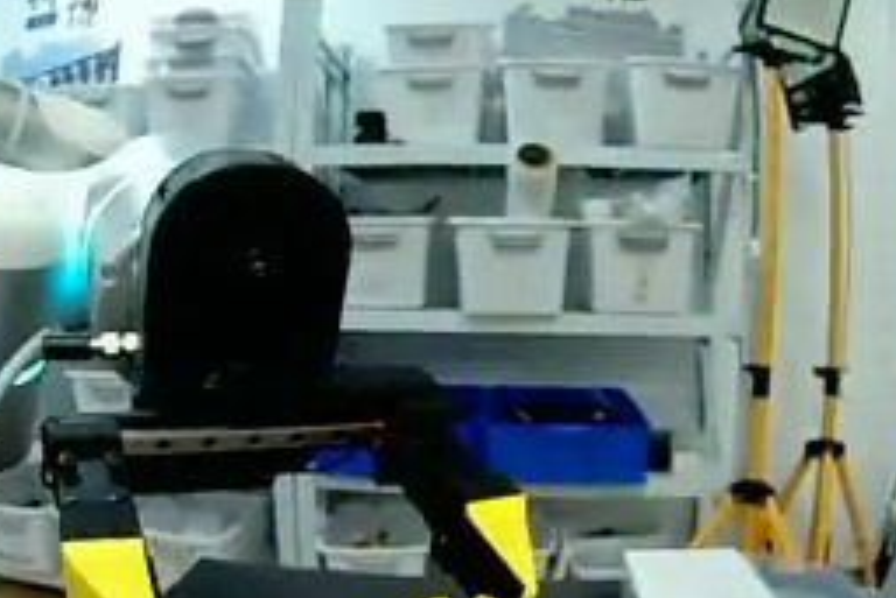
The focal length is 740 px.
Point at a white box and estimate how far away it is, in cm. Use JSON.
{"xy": [509, 257], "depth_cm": 173.5}
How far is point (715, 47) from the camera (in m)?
2.233
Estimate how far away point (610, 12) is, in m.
2.248
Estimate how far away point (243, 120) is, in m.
2.039
